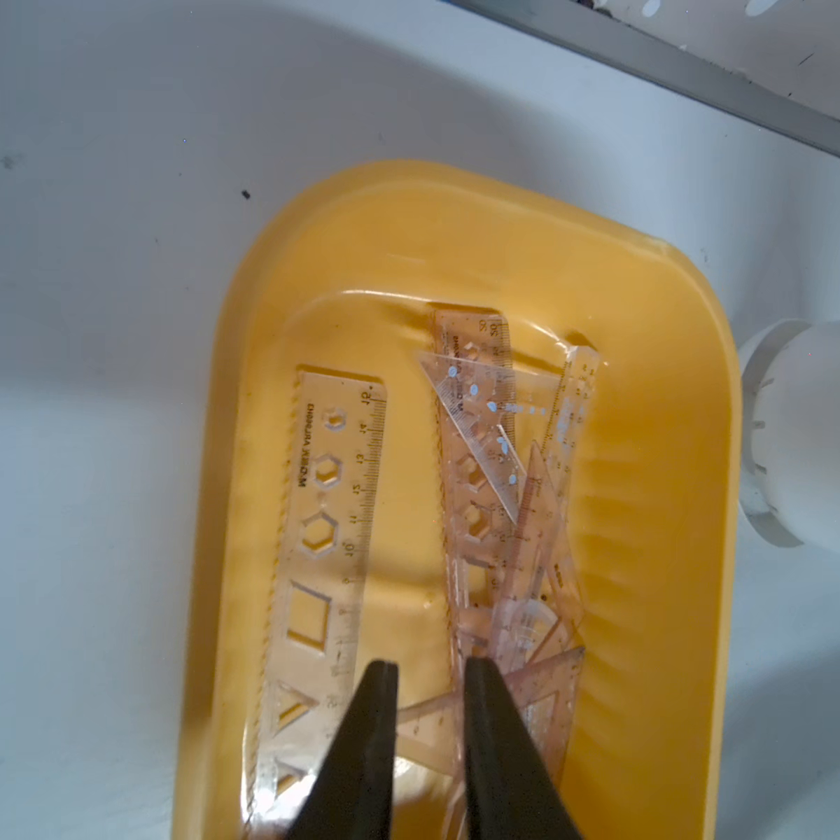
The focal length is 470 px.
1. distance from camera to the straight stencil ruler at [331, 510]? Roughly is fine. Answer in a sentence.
The range from the camera to the straight stencil ruler at [331, 510] is 6 inches.
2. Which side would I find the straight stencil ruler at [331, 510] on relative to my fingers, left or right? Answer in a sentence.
Aligning the TCP with the straight stencil ruler at [331, 510] requires a shift to the left.
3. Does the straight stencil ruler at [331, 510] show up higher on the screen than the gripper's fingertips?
Yes.
